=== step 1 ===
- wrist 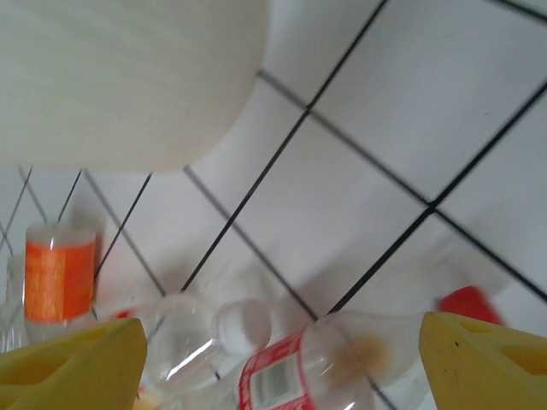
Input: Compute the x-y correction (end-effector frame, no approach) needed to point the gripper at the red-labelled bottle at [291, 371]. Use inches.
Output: right by 0.3 inches, down by 2.8 inches
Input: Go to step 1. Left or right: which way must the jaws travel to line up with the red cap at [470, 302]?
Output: right
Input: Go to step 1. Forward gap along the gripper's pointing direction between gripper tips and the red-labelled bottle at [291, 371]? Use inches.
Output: 1.7 inches
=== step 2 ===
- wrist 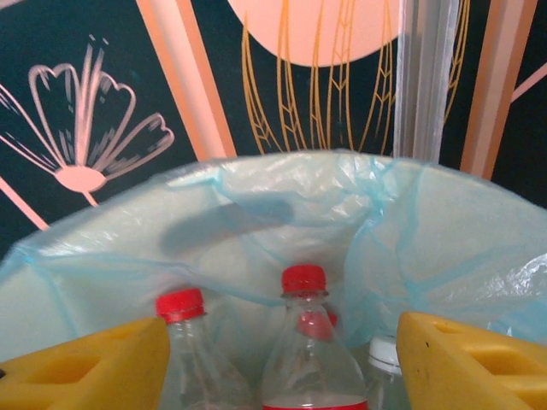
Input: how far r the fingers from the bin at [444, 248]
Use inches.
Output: 4.0 inches
